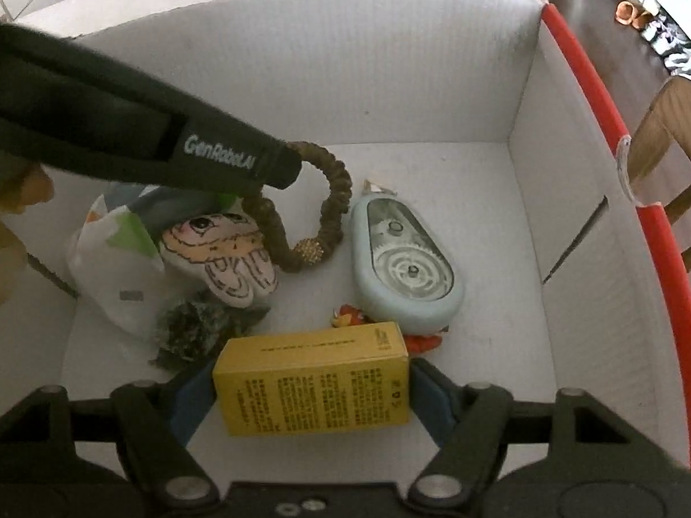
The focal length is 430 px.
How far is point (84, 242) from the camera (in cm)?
18.4
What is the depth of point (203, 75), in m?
0.207
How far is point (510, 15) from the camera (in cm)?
16.2
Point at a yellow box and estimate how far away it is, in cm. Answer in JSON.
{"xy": [341, 377], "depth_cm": 12.2}
